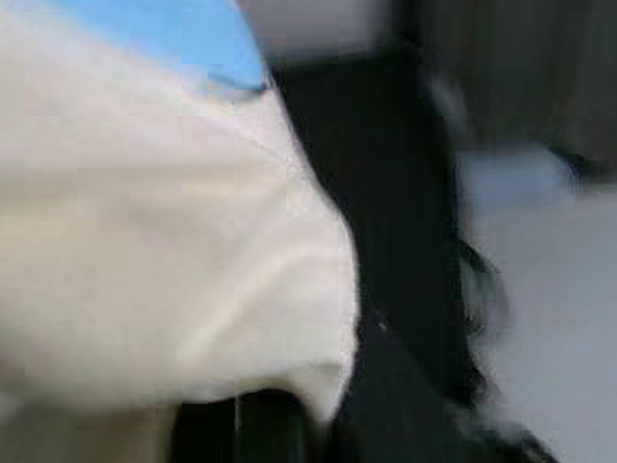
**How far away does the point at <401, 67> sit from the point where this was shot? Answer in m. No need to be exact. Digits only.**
0.87

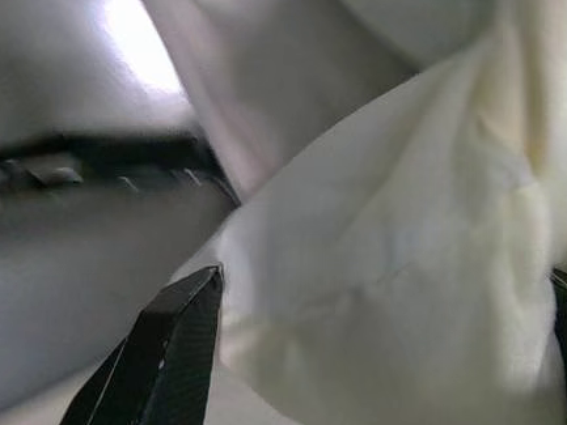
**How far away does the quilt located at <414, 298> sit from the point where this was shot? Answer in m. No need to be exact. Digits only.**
0.09

